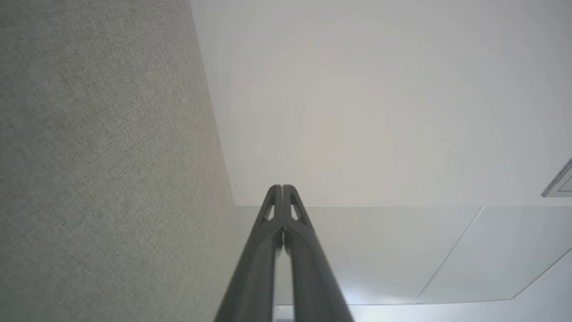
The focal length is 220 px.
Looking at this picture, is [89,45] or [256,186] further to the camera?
[256,186]

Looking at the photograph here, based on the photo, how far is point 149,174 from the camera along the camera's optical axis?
197 mm

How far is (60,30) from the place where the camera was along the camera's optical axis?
119 mm

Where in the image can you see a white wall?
[380, 112]

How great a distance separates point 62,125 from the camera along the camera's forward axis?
121mm

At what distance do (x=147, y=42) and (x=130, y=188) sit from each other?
0.440ft

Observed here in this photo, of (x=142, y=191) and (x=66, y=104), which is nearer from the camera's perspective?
(x=66, y=104)

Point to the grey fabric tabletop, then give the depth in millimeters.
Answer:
(103, 157), 149 millimeters

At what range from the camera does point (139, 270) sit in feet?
0.597

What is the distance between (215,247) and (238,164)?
0.354 m

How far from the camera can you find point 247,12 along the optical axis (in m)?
0.457

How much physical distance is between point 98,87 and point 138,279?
15.8 cm

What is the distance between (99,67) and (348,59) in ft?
1.513

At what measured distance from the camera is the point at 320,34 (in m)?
0.467

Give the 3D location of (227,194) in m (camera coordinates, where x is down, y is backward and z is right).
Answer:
(0.086, -0.451, -0.120)

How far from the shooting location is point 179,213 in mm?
248

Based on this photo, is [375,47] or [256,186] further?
[256,186]

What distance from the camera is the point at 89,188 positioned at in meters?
0.138

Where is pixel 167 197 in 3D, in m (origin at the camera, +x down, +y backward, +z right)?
(0.045, -0.223, -0.122)
